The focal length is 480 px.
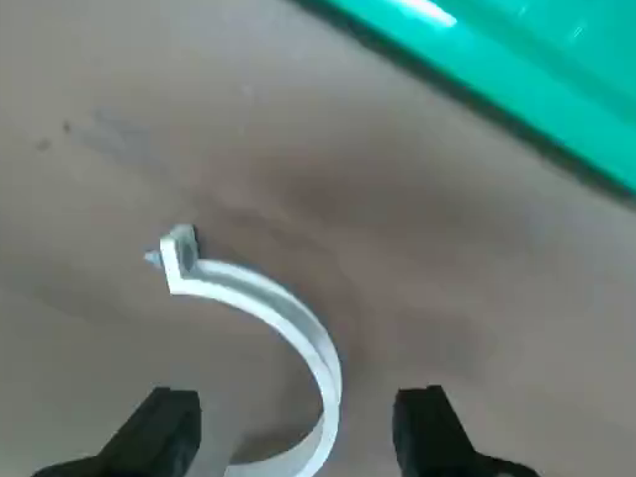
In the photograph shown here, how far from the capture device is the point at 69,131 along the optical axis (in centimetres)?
18.2

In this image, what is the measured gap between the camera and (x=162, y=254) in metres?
0.176

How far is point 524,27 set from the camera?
0.151 m

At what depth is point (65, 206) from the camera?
0.193m

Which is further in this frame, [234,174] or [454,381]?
[454,381]

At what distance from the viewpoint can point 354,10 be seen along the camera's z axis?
0.135 meters

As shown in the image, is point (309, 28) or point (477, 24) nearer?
point (477, 24)

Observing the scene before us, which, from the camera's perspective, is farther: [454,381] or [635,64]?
[454,381]

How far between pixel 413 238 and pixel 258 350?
0.275ft

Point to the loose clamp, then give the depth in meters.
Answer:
(334,388), 0.193 meters

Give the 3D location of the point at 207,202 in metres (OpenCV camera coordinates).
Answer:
(-0.043, -0.014, 0.186)

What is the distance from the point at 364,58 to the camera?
0.530 feet

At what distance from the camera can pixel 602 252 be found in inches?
6.95

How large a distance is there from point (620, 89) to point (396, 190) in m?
0.081

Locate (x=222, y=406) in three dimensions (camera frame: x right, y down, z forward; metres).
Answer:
(-0.044, 0.078, 0.221)

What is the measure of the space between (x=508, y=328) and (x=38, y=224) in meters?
0.197

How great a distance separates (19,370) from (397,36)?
8.77 inches

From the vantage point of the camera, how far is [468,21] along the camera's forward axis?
0.135 metres
